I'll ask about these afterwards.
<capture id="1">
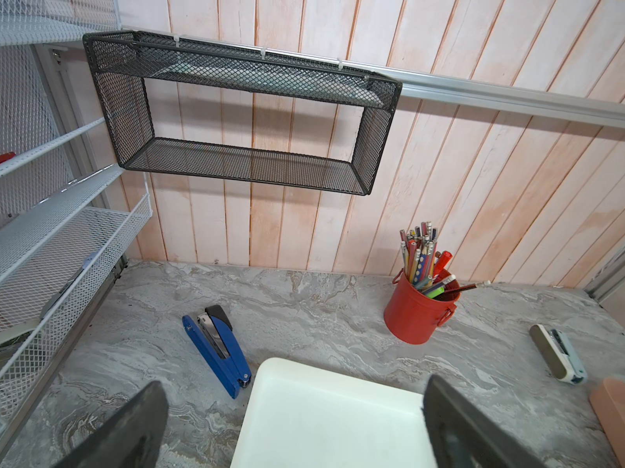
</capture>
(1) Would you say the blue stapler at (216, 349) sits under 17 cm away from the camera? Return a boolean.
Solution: False
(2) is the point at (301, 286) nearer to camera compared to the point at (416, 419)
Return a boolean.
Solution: False
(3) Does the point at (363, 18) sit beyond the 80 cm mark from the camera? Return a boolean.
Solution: False
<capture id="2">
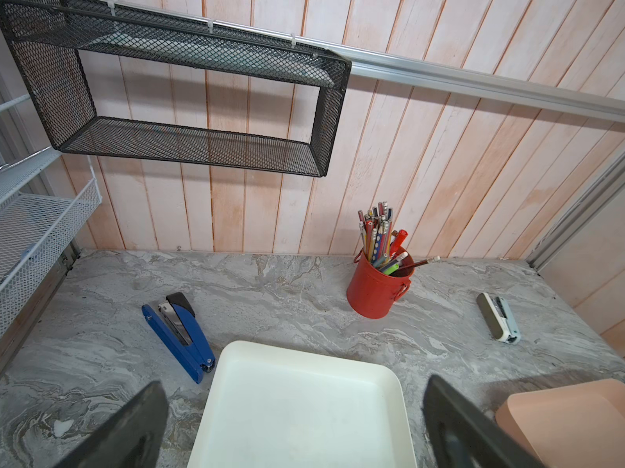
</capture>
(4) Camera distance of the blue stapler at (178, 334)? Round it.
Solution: 39 cm
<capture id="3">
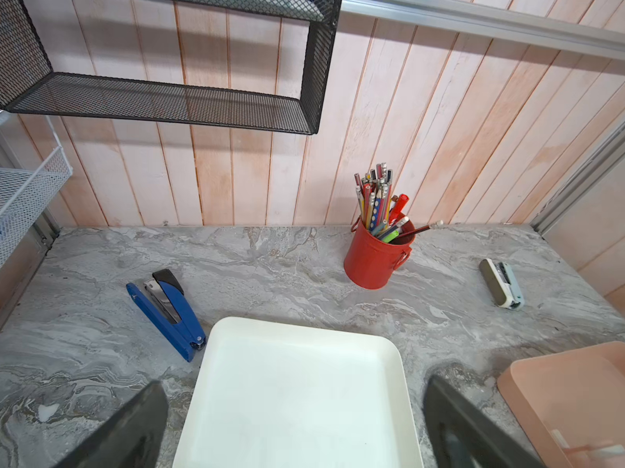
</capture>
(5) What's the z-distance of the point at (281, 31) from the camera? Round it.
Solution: 38 cm
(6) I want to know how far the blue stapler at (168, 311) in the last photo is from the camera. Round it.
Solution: 37 cm
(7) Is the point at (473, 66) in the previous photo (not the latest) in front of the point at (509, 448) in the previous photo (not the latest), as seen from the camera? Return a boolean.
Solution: False
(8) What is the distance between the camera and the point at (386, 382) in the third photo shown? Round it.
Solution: 37 cm
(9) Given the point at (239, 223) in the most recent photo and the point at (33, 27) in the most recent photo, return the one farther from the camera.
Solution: The point at (239, 223) in the most recent photo
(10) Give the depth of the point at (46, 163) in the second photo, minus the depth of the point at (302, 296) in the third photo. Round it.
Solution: -17 cm
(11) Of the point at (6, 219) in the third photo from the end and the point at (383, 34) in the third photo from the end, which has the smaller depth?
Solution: The point at (6, 219) in the third photo from the end
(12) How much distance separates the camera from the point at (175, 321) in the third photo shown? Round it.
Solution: 37 cm
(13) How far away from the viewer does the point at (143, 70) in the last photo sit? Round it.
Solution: 37 cm
